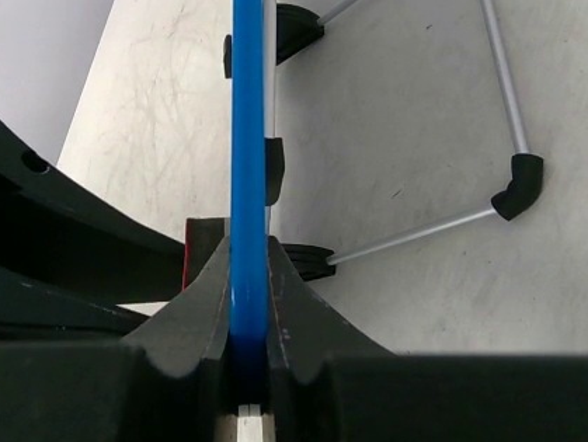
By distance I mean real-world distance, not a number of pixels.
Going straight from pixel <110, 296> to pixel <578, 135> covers 17.9 cm.
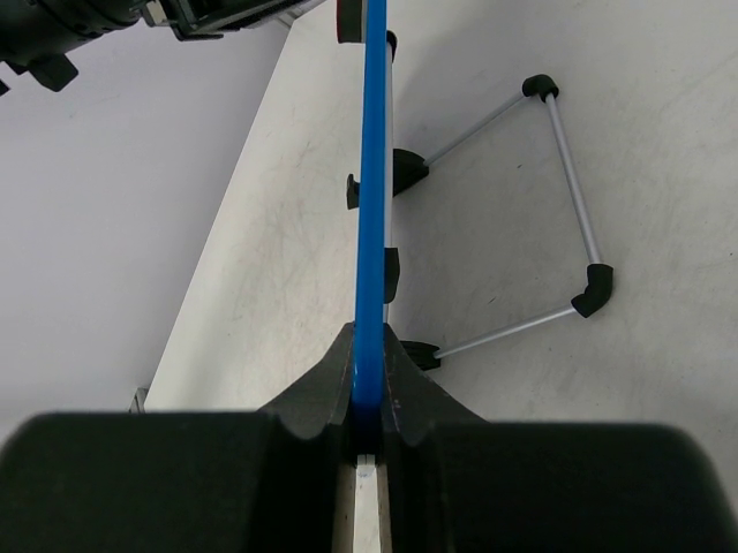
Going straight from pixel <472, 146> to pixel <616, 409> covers 19.4 cm.
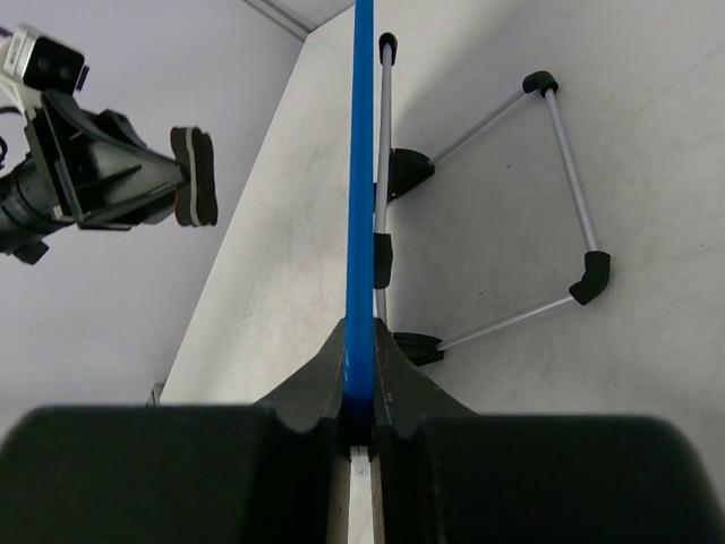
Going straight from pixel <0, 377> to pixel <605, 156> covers 89.5 cm.
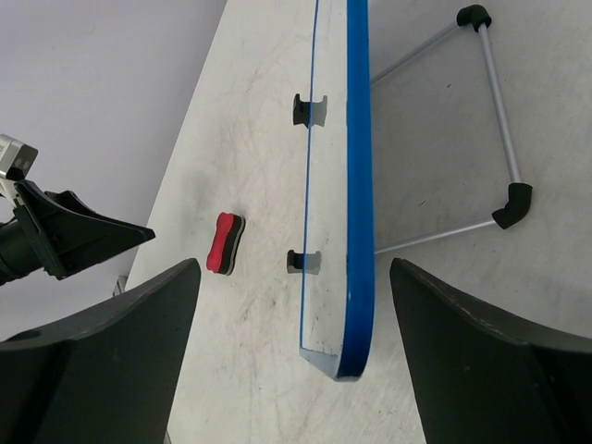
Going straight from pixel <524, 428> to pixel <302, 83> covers 39.2 cm.
